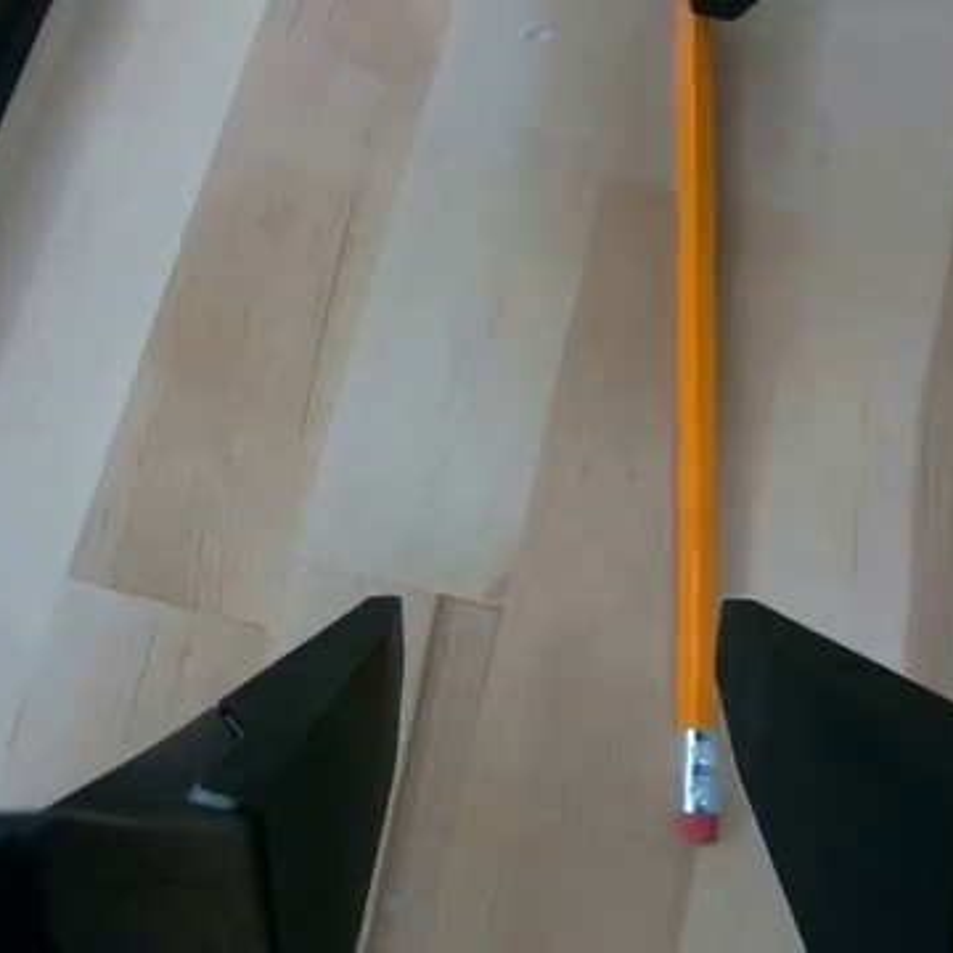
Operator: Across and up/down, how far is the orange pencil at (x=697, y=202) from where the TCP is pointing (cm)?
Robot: Right 3.5 centimeters, then up 5.0 centimeters.
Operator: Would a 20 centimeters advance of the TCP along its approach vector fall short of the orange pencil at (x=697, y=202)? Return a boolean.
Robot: False
